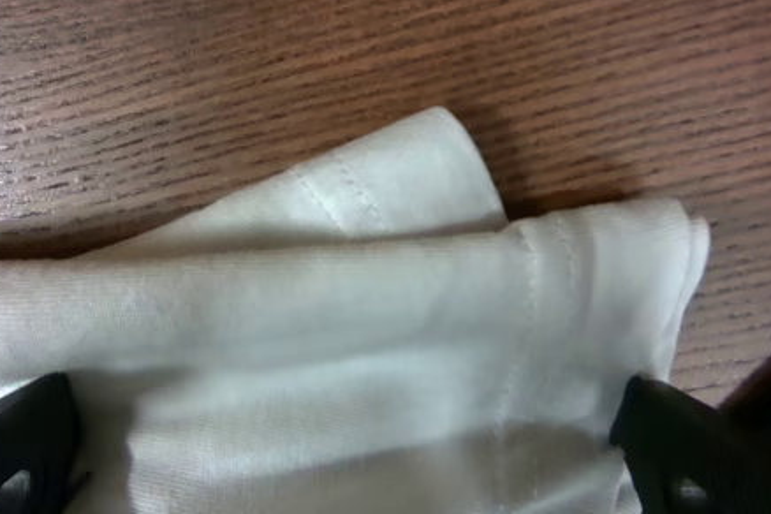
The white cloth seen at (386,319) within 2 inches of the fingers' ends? yep
